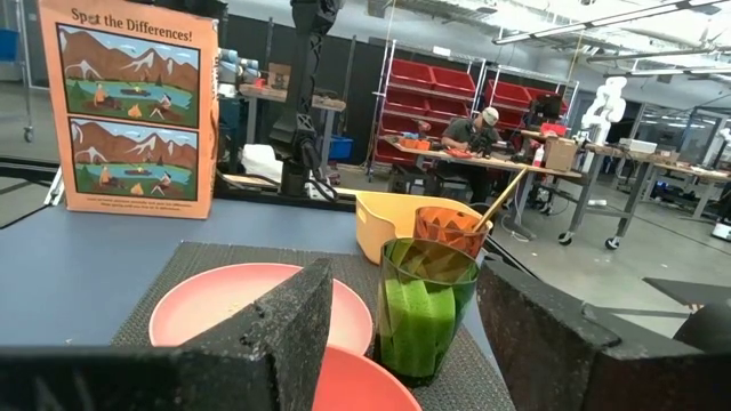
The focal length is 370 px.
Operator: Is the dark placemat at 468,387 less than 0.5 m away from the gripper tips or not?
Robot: yep
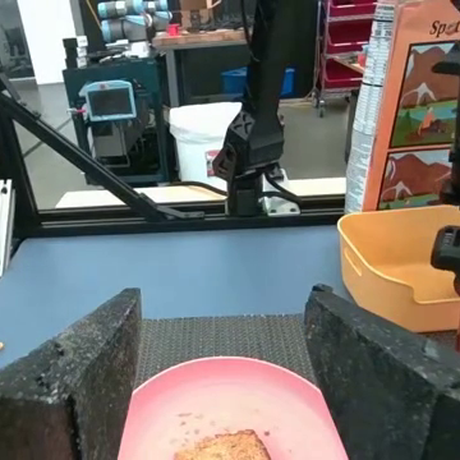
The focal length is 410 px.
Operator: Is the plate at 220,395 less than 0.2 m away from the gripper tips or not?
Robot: nope
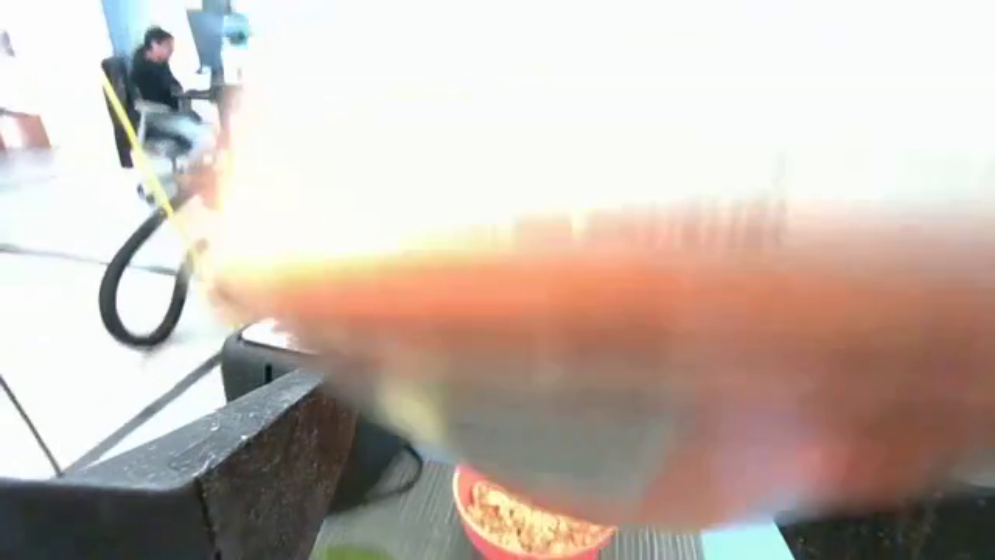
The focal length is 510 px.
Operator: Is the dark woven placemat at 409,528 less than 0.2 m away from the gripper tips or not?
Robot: nope
